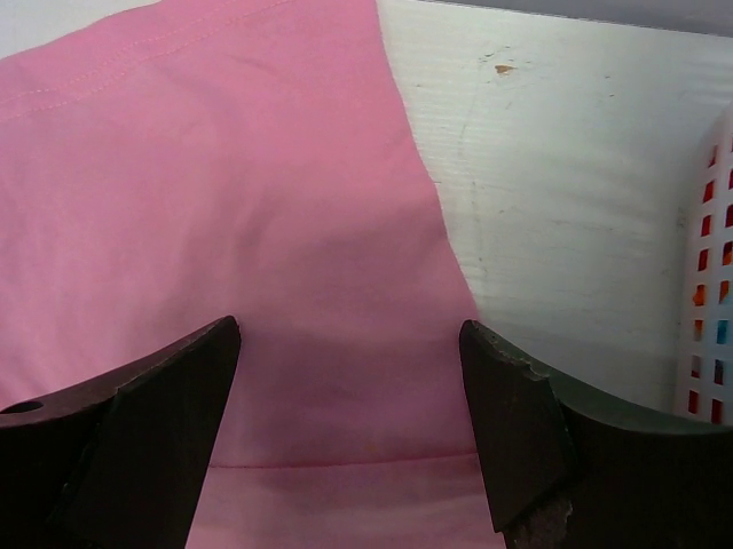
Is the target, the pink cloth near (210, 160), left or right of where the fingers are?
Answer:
left
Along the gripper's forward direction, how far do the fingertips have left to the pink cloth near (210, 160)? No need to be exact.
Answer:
0.05 m
